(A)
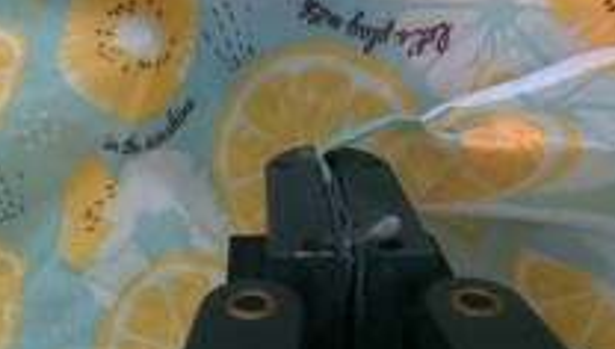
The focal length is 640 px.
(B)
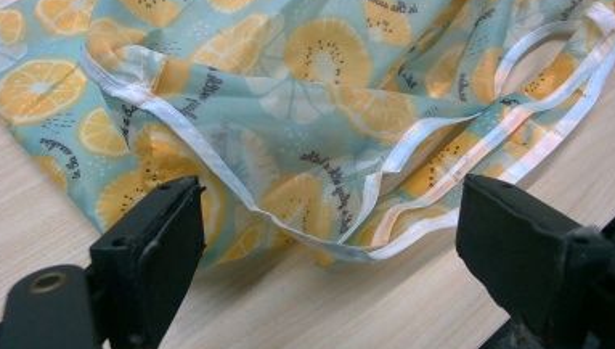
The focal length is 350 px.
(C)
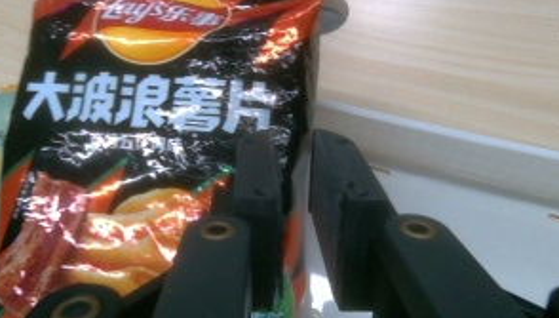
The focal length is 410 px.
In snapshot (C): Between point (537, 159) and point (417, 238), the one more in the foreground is point (417, 238).
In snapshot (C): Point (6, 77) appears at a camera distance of 31.1 cm.
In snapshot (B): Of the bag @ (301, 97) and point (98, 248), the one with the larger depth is the bag @ (301, 97).
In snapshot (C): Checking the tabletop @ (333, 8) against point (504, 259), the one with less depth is point (504, 259).
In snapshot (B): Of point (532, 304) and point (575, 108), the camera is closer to point (532, 304).
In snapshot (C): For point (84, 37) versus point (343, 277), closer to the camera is point (343, 277).
